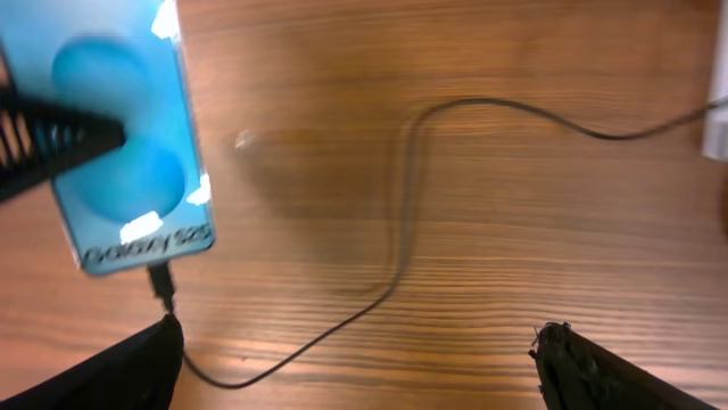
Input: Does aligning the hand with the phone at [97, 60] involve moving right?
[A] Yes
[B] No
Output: B
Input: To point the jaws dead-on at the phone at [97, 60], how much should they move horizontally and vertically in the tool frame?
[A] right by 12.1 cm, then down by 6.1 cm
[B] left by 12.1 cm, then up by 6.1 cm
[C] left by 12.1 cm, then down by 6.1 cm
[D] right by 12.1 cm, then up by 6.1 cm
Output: B
